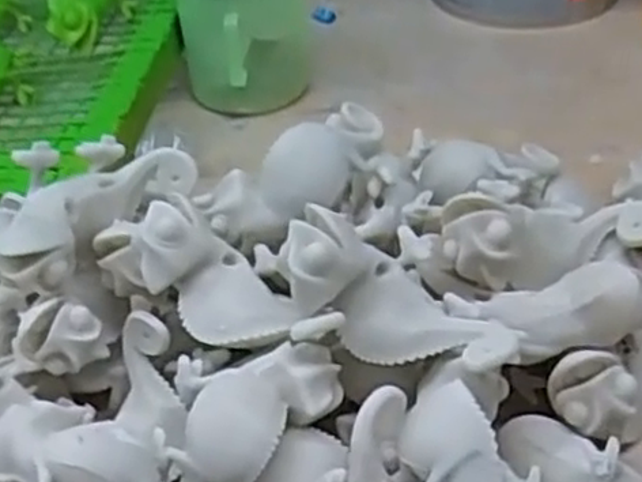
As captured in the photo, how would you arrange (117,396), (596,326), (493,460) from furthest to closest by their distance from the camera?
(117,396) → (596,326) → (493,460)

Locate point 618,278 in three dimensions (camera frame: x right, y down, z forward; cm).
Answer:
(12.0, 1.5, 38.1)

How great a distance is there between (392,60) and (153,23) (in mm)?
198

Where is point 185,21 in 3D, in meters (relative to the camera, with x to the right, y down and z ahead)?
(-0.098, -0.159, 0.668)

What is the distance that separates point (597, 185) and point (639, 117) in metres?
0.089

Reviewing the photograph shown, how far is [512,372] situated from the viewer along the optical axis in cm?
43.2

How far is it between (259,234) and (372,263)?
7.0 cm

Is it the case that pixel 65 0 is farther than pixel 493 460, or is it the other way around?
pixel 65 0

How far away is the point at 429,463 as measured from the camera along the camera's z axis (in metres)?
0.344

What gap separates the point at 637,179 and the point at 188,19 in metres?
0.328

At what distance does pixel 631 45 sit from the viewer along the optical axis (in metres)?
0.735

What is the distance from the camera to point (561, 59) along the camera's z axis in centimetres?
72.9

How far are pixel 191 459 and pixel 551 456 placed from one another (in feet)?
0.476

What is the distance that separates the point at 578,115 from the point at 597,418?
33.2 centimetres

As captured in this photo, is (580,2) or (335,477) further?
(580,2)

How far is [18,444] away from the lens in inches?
13.73

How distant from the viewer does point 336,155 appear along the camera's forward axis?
423 mm

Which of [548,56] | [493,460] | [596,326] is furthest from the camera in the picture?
[548,56]

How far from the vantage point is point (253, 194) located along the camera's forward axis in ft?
1.404

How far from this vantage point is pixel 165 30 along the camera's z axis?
645mm

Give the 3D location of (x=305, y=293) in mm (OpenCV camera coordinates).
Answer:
(-6, 21, 377)

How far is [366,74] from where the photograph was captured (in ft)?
2.384

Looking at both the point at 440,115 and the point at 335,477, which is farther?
the point at 440,115
